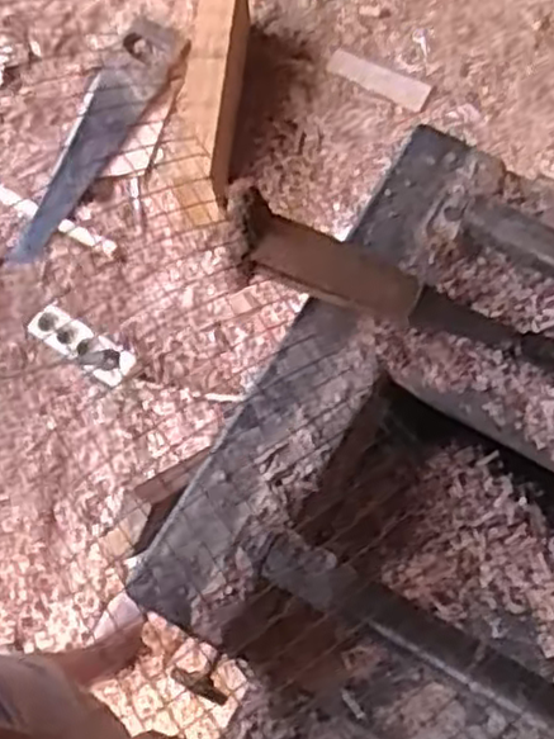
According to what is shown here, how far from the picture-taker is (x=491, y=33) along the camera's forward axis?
1.662 metres

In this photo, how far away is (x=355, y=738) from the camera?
2.178ft

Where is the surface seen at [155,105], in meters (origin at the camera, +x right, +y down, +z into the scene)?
(-0.213, -0.466, 1.601)

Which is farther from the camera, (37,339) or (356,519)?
(37,339)

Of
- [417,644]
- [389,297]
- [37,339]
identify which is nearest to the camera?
[417,644]

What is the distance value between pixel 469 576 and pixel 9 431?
0.983 m

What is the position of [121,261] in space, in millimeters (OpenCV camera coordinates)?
(-267, -184, 1552)

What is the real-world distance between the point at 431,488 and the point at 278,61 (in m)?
1.279

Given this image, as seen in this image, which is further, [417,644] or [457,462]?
[457,462]

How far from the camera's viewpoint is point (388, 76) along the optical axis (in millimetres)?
1646

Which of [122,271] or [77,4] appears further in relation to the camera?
[77,4]

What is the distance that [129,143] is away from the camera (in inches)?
62.95

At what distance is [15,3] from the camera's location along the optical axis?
1.861 metres

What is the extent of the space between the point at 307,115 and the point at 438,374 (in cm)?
113.5

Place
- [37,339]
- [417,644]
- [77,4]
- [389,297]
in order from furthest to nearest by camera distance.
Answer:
1. [77,4]
2. [37,339]
3. [389,297]
4. [417,644]

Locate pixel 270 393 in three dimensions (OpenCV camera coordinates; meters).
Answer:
(-0.004, 0.017, 0.590)

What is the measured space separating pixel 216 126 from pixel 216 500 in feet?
3.498

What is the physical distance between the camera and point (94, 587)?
1.293 m

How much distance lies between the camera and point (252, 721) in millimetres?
673

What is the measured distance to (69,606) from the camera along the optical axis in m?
1.281

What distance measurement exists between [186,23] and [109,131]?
29.5 cm

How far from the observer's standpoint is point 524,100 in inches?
63.34

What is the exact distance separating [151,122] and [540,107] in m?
0.703
